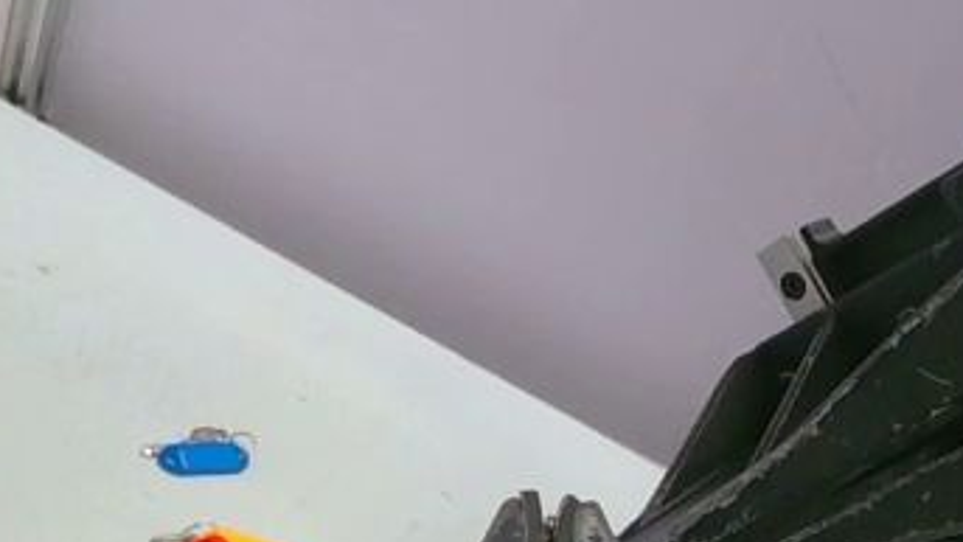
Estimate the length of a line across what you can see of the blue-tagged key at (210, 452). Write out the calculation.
Actual span ≈ 5.6 cm
Opposite edges: (144, 452), (251, 452)
Apparent span = 251 - 144 = 107 px
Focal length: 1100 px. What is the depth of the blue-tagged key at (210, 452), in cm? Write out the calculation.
Depth = focal length × actual span / apparent span = 1100 × 5.6 / 107 = 57.6 cm
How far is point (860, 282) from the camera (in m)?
0.21
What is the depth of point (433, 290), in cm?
88.4
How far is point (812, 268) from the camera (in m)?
0.22
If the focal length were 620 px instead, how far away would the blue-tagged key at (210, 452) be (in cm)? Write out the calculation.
Depth = focal length × actual span / apparent span = 620 × 5.6 / 107 = 32.4 cm
